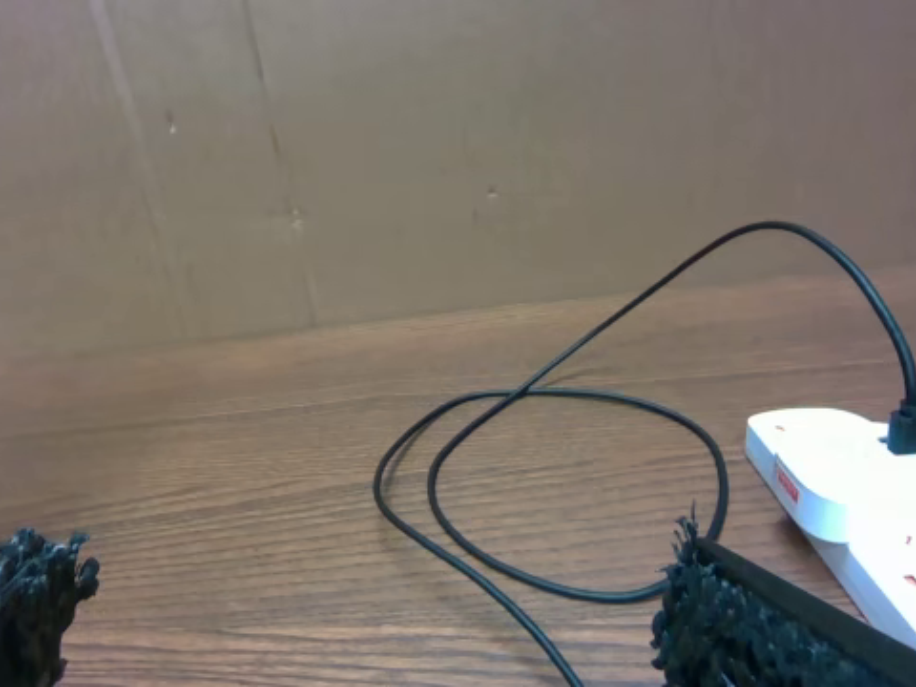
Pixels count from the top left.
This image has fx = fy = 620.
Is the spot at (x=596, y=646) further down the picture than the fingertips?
Yes.
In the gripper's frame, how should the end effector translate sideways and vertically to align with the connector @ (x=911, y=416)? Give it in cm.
You'd move 23.0 cm right and 6.8 cm down.
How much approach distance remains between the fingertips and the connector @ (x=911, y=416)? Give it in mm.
Around 156 mm to go.
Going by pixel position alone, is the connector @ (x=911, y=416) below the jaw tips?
No.
